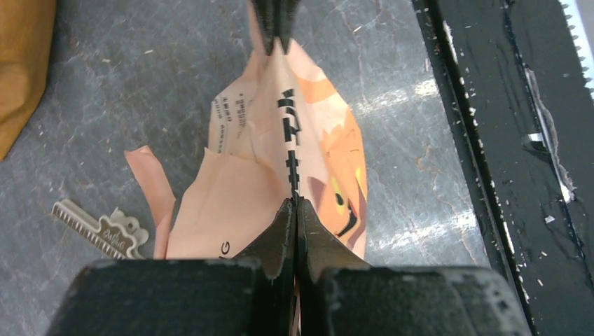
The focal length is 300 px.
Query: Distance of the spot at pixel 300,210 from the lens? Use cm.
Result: Around 12.3 cm.
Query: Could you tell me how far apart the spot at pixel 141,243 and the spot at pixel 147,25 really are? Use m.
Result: Around 0.228 m.
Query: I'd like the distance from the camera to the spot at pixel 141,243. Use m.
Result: Around 0.308 m.
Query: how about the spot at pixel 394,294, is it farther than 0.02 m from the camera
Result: Yep.
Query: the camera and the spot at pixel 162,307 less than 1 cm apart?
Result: Nope.
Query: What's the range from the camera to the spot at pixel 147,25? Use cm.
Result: Around 31.6 cm.
